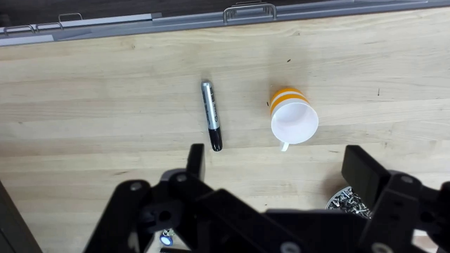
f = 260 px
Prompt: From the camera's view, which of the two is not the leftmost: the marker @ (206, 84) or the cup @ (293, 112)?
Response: the cup

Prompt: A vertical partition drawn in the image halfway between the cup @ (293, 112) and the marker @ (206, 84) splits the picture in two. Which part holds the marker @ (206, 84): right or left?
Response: left

